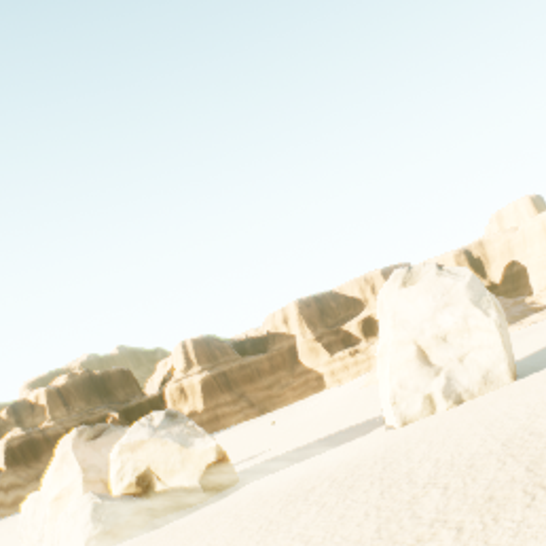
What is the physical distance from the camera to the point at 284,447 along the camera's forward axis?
146ft

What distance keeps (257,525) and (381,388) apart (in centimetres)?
1470

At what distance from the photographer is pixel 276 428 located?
67.3m

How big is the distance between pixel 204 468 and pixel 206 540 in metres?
10.3

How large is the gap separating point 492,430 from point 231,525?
9.47 m

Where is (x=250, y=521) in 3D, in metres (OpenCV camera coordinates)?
(-0.55, 8.22, 23.57)

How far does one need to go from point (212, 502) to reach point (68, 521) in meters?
6.64

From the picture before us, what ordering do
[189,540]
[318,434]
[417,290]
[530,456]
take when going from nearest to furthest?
[530,456], [189,540], [417,290], [318,434]

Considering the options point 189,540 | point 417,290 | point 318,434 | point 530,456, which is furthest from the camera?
point 318,434

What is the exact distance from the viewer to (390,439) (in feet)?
95.5

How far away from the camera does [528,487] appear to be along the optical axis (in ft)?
46.1

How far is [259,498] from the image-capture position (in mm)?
27861

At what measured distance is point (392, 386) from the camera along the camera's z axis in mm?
32355

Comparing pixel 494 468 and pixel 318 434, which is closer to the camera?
pixel 494 468

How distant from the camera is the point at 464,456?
19.7 m

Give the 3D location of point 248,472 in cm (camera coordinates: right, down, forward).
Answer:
(-102, 1083, 3846)

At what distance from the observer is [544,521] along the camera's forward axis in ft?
38.4

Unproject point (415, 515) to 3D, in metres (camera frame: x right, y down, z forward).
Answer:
(3.36, 5.50, 15.66)

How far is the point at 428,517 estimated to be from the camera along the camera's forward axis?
15050 mm

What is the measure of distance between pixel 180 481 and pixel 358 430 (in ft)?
31.4

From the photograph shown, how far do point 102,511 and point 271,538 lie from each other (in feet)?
48.0

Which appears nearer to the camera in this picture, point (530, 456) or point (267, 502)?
point (530, 456)
